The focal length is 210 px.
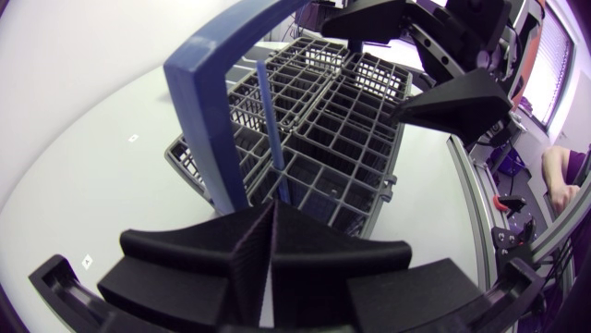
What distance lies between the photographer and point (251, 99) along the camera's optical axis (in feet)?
0.615

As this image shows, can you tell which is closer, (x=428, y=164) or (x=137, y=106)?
(x=428, y=164)

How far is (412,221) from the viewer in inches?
9.60

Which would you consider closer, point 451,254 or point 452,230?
point 451,254

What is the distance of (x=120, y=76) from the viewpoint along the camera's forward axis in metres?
0.445

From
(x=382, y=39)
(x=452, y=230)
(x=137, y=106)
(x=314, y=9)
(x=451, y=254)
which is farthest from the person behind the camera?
(x=314, y=9)

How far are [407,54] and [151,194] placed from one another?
1712 mm

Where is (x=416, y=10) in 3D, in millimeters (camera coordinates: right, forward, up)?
(102, 114, 111)

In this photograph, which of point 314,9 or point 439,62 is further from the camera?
point 314,9

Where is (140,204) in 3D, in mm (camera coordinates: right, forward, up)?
(-190, 218, -70)

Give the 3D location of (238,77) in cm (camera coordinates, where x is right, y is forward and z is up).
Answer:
(-10.9, 44.4, 16.6)

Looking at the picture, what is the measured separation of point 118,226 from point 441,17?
1.281 feet

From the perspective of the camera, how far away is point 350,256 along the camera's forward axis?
3.7 centimetres

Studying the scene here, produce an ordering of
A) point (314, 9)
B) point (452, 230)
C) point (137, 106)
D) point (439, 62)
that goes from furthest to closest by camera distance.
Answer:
point (314, 9) → point (137, 106) → point (452, 230) → point (439, 62)

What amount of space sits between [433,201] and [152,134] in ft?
1.615

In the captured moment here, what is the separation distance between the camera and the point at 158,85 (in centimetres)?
46.0

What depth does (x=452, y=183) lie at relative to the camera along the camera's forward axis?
1.010 ft

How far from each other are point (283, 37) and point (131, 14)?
1111mm

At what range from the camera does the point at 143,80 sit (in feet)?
1.574

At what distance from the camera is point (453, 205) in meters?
0.268

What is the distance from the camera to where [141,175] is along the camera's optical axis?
0.825 ft

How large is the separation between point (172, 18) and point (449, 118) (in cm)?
80.1

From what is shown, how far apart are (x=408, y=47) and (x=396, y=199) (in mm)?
1969
